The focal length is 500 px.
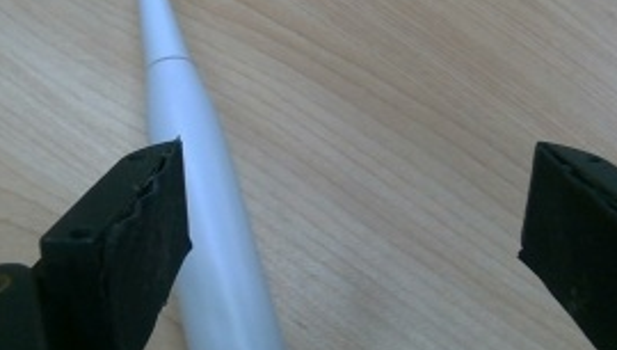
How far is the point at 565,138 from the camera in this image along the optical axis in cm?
19.3

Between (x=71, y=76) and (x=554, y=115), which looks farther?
(x=554, y=115)

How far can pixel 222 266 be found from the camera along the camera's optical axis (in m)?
0.137

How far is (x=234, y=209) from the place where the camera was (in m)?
0.144

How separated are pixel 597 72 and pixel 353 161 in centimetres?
11.9

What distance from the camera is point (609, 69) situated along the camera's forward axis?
20.9 cm

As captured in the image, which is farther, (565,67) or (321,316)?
(565,67)

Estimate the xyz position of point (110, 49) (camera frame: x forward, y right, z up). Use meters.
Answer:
(0.178, -0.072, 0.046)

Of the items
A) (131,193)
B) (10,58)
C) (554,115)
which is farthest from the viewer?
(554,115)

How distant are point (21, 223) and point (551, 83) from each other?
20.1 cm

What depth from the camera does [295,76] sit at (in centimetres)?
18.5

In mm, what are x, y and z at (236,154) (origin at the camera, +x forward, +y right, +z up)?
(171, -25, 7)

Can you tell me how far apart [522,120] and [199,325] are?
0.141 m

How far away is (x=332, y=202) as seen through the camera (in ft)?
0.557

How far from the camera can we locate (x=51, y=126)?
0.165 m

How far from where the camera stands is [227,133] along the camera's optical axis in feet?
0.568

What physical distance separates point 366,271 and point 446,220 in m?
0.034

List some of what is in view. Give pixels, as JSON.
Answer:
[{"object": "white electric toothbrush", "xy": [202, 243]}]
